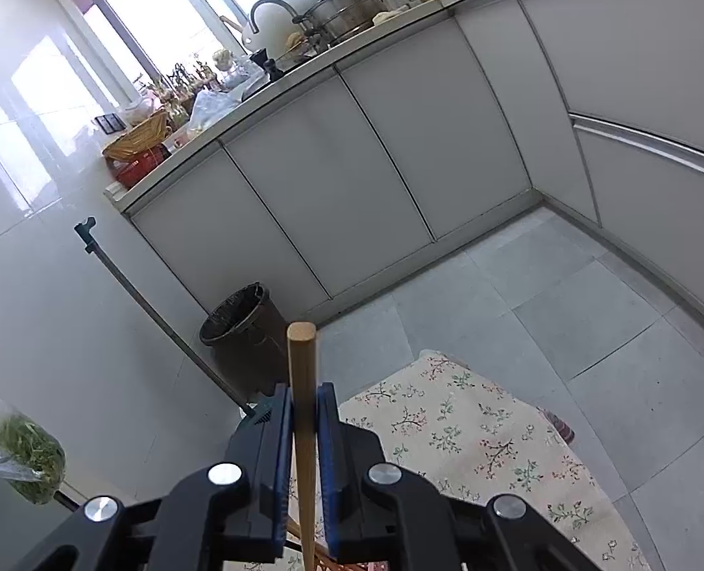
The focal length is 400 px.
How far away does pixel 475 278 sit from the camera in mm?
1217

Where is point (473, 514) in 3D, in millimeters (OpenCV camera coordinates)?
(25, 45, 67)

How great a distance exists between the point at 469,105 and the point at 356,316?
2.651ft

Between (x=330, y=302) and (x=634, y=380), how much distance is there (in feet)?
3.314

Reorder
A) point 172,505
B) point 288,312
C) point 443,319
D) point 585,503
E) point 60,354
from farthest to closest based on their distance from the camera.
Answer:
1. point 288,312
2. point 443,319
3. point 60,354
4. point 585,503
5. point 172,505

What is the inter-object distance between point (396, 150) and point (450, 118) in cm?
20.4

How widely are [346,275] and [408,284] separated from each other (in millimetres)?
220

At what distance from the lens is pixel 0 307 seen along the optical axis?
566 millimetres

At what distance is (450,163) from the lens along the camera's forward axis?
3.975ft

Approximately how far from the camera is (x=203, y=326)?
1224mm

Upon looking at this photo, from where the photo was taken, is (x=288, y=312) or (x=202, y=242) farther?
(x=288, y=312)

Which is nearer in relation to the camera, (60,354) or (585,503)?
(585,503)

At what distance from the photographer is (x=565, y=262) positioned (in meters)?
1.048

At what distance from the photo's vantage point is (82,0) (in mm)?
1280

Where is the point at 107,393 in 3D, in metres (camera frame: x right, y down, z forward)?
(-0.547, 0.243, 0.757)

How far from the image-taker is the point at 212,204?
46.70 inches

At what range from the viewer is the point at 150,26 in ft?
4.747

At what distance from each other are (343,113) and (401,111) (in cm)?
17.6

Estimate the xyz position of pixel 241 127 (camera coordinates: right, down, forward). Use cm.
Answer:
(-31.6, -47.2, 108.6)

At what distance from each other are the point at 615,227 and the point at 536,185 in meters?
0.417

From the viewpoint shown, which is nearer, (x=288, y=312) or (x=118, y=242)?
(x=118, y=242)

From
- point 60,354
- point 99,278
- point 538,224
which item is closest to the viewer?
point 60,354

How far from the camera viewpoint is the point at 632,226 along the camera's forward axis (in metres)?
0.767
